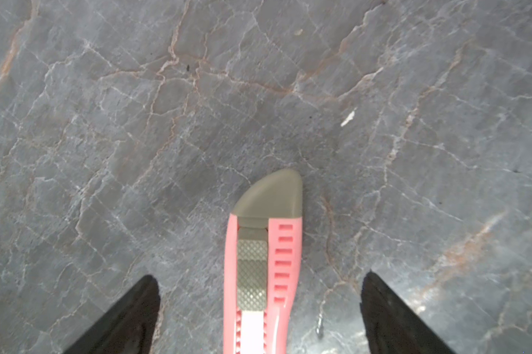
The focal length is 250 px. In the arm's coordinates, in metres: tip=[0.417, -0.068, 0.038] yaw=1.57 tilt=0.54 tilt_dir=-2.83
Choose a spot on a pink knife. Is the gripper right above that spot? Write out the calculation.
Pink knife: at (263, 248)
Going straight down, the gripper lands at: (261, 277)
Error right in the picture ≈ 0.001 m
Error up in the picture ≈ 0.011 m
Picture right, in the arm's axes = (cos(yaw), sin(yaw)) = (cos(1.57), sin(1.57)) = (0.001, 1.000)
Picture up, in the arm's axes = (-sin(yaw), cos(yaw)) = (-1.000, 0.001)
Move = error right * picture right + error up * picture up = 0.001 * (0.001, 1.000) + 0.011 * (-1.000, 0.001) = (-0.011, 0.001) m
Target = tip + move = (0.417, -0.068) + (-0.011, 0.001) = (0.406, -0.067) m
Distance to move = sqrt((-0.011)^2 + 0.001^2) = 0.011 m
Lined up (within 0.02 m)? 0.011 < 0.02, so yes
